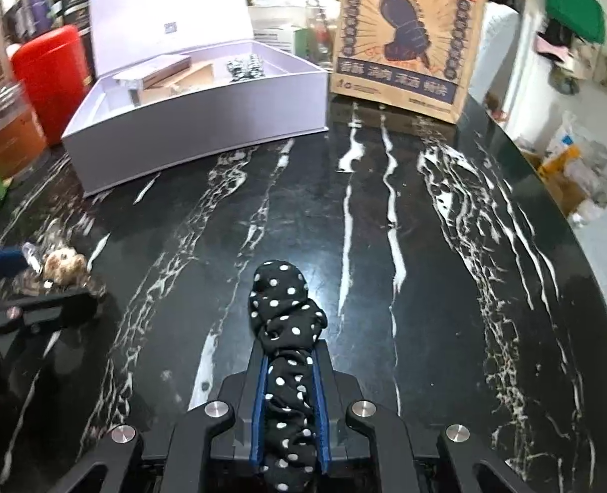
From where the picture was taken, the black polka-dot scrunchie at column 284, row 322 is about 115mm away.
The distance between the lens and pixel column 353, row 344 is 132mm.
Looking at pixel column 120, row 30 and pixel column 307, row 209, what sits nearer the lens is pixel column 307, row 209.
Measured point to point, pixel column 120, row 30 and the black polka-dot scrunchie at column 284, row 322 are 445mm apart.
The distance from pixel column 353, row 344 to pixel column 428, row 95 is 293mm.
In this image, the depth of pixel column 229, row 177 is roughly 219mm.
